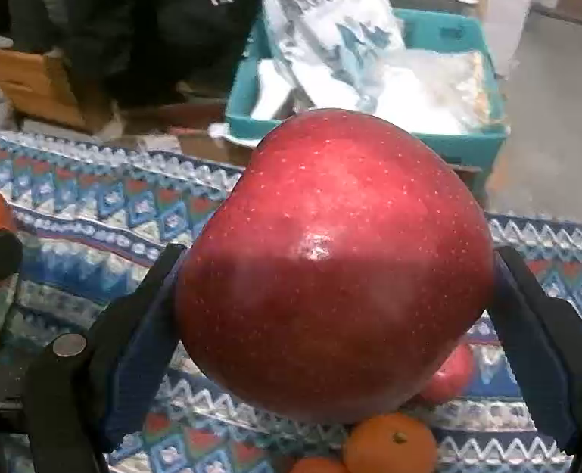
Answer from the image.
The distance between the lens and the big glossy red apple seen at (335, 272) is 8.9 cm.
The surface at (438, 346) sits 10.0 cm from the camera.
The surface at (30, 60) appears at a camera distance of 86.7 cm.
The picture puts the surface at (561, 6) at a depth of 129.3 cm.
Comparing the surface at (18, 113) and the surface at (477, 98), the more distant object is the surface at (18, 113).
